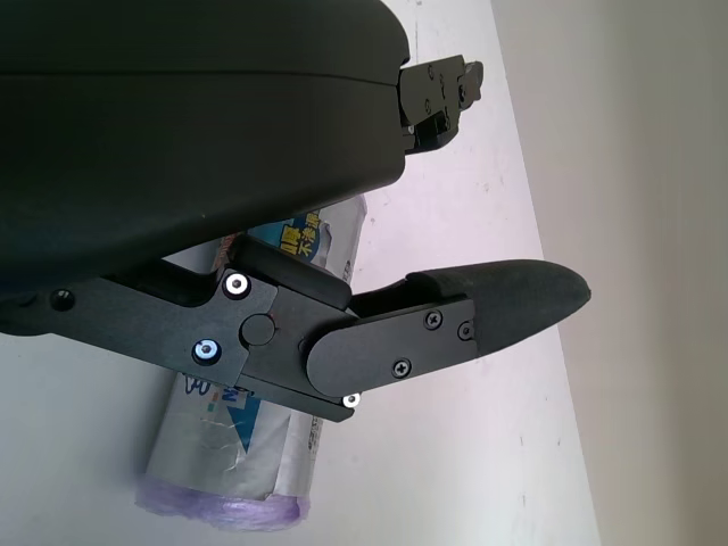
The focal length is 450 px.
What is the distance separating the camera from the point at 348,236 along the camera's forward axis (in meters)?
0.126

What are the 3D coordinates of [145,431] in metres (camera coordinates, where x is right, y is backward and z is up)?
(-0.055, -0.112, -0.041)

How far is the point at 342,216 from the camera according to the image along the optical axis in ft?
0.408

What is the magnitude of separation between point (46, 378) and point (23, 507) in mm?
26

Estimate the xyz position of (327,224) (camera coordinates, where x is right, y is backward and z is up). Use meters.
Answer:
(-0.010, -0.119, 0.012)

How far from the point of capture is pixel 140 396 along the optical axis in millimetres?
113

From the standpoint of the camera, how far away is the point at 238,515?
0.318ft

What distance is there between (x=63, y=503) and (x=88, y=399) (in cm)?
2.2

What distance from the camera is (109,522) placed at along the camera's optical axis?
0.104 meters

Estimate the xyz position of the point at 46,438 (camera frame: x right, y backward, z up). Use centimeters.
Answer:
(-7.0, -9.7, -3.7)

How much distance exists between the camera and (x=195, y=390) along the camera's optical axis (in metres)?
0.104

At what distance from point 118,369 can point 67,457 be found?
2.1 centimetres

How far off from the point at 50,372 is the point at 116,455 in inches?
1.01

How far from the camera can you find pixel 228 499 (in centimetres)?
9.7

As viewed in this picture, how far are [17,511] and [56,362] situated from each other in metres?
0.030

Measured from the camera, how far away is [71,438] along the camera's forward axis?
0.101 m

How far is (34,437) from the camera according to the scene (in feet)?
0.314
